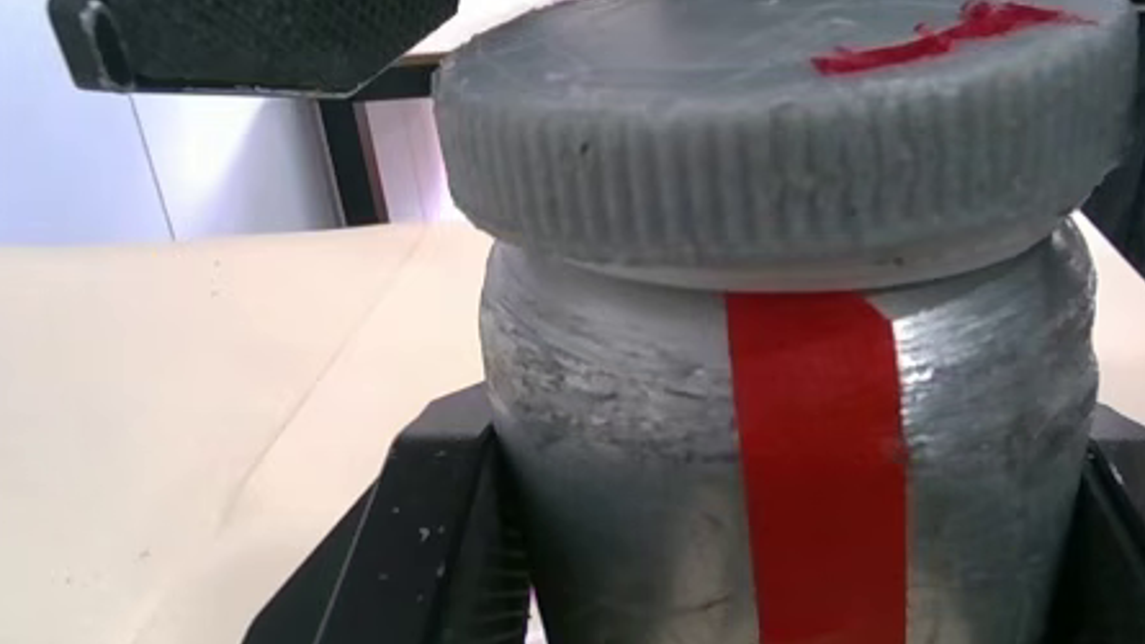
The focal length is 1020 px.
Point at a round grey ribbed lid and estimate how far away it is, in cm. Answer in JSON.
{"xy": [719, 132], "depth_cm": 5.6}
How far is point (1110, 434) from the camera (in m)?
0.08
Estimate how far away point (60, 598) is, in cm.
35.3
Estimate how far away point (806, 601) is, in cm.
6.6
